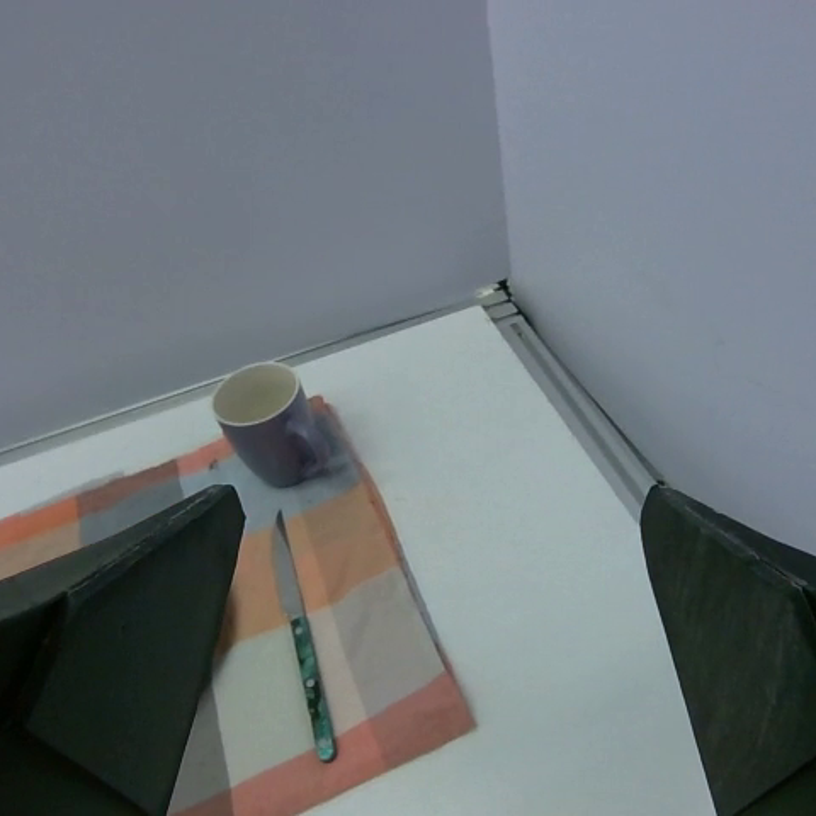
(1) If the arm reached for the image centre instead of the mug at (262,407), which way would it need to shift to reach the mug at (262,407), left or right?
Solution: left
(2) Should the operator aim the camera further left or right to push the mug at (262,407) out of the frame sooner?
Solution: right
